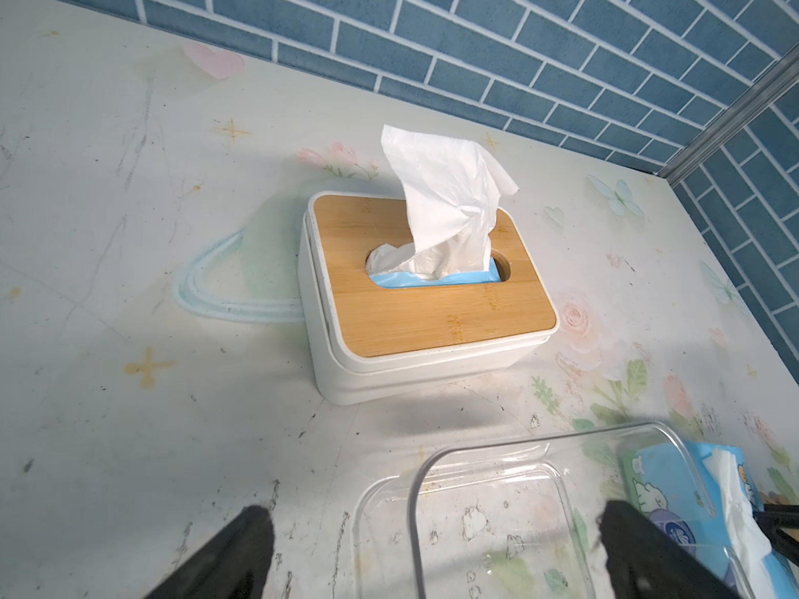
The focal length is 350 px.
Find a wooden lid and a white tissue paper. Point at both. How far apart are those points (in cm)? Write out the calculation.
Wooden lid: at (391, 321), depth ~ 20.9 cm
White tissue paper: at (453, 179), depth ~ 19.1 cm
Offset across the image ~ 8.2 cm
Depth offset = 20.9 - 19.1 = 1.8 cm
Total distance = sqrt(offset across the image**2 + depth offset**2) = sqrt(8.2**2 + 1.8**2) = 8.4 cm
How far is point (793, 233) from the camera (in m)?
0.587
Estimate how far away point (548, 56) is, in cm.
47.5
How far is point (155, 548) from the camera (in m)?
0.176
